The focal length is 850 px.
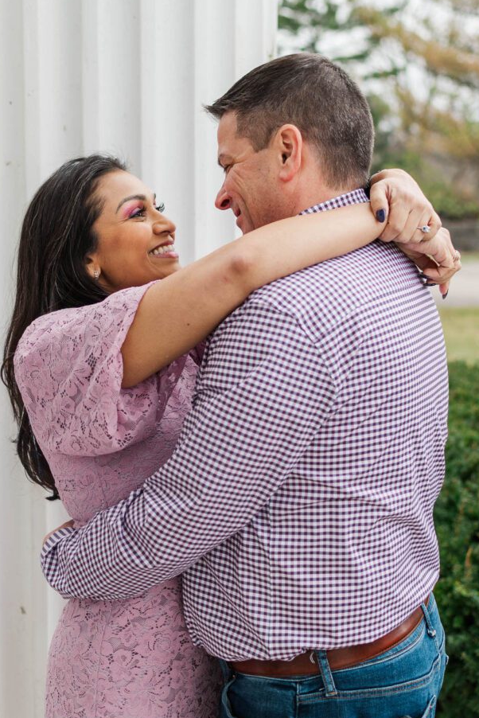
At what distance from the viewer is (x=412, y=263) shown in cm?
152

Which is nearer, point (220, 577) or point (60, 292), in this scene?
point (220, 577)

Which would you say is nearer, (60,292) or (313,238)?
(313,238)

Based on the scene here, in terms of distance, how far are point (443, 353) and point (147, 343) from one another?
0.56 metres

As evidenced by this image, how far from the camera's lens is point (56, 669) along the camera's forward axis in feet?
5.24

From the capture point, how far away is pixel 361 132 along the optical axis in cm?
149

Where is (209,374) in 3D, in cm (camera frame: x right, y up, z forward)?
(-4, -2, 128)

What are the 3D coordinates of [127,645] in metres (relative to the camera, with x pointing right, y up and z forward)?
(-0.20, -0.51, 1.52)

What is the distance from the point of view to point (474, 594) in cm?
255

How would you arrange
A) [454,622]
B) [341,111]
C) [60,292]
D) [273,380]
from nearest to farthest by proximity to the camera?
[273,380] → [341,111] → [60,292] → [454,622]

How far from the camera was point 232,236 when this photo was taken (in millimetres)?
2252

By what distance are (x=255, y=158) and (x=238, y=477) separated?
576mm

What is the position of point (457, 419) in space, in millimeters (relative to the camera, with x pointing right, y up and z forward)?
(976, -269, 3817)

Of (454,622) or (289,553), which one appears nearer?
(289,553)

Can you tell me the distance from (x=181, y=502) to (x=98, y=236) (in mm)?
687

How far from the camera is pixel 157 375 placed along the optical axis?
144 cm

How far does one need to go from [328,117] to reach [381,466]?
595mm

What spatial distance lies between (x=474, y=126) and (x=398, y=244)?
23.7ft

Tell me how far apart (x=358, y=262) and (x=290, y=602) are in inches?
21.5

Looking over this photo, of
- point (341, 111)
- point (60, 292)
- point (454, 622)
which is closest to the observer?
point (341, 111)

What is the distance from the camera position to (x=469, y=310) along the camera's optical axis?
33.6 ft

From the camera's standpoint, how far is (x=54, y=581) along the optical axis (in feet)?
4.95

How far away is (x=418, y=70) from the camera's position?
8.54 m
